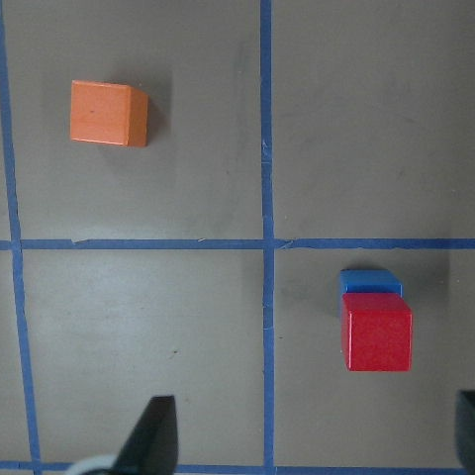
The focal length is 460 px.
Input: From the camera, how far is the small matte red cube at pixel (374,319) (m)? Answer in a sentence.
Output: The distance from the camera to the small matte red cube at pixel (374,319) is 0.351 m.
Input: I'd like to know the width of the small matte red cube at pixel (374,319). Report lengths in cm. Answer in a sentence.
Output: Width-wise, the small matte red cube at pixel (374,319) comes in at 5.3 cm.
